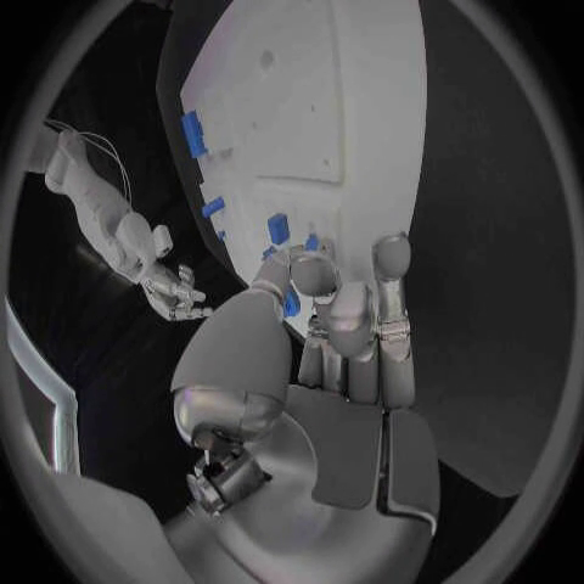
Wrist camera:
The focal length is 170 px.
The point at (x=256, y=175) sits 0.181 metres from the camera.
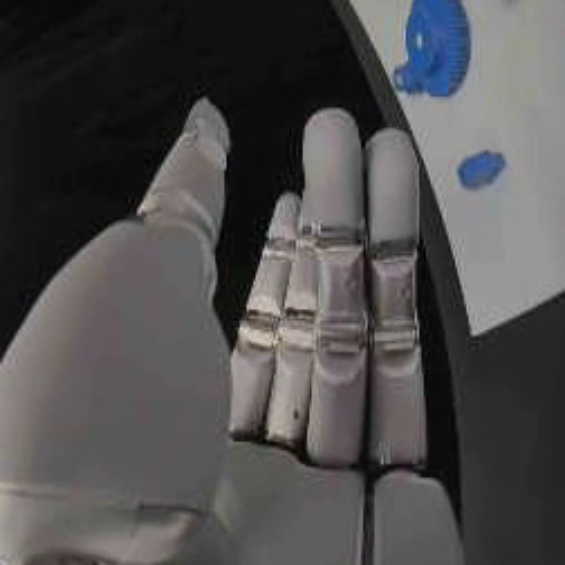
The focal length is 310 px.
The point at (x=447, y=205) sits 0.214 metres from the camera.
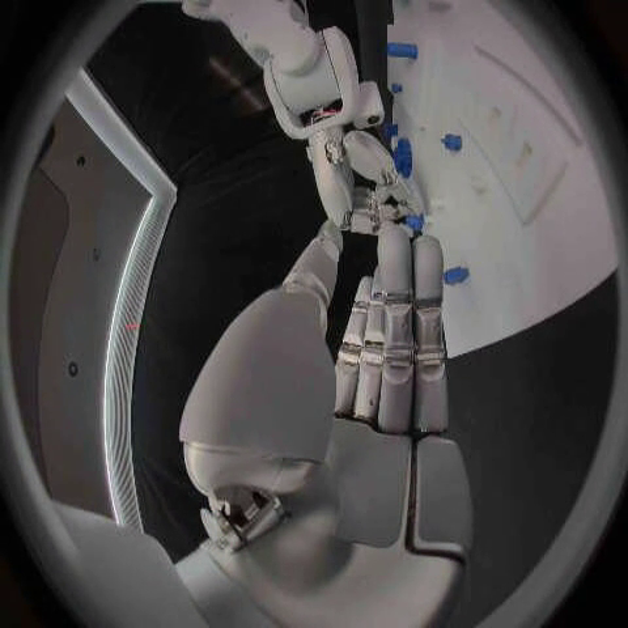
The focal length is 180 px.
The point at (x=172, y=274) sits 0.952 metres from the camera.
